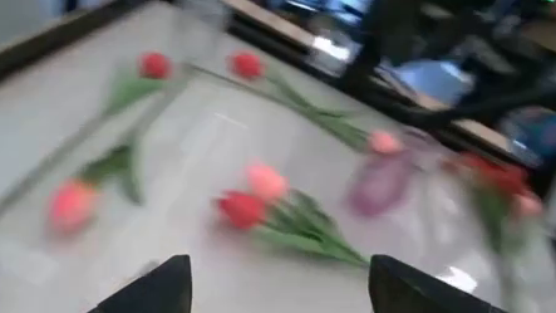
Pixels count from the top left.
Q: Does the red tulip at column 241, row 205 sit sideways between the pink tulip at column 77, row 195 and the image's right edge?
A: yes
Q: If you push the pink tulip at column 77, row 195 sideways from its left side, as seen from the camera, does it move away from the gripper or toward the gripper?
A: toward the gripper
